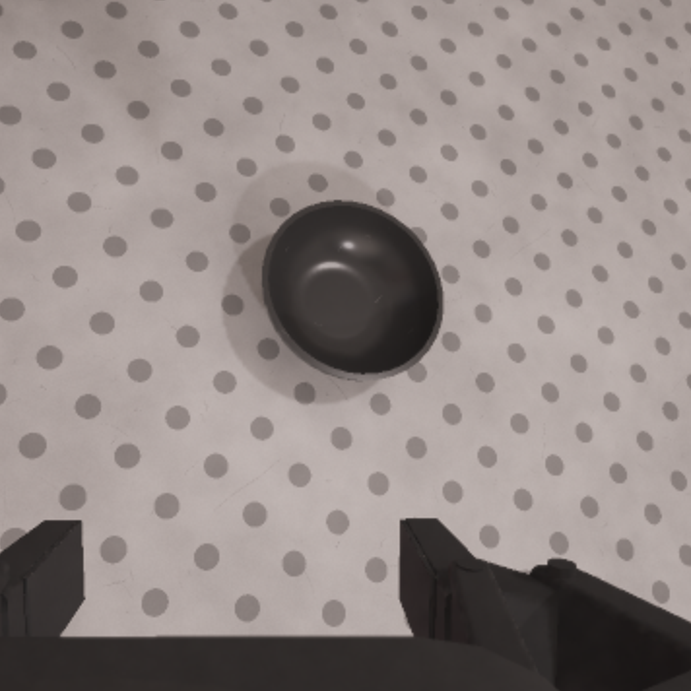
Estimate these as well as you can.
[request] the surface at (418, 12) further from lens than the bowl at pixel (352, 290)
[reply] Yes
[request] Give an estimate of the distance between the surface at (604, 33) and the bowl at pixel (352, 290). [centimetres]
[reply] 29.1 centimeters
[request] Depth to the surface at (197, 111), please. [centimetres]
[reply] 33.5 centimeters
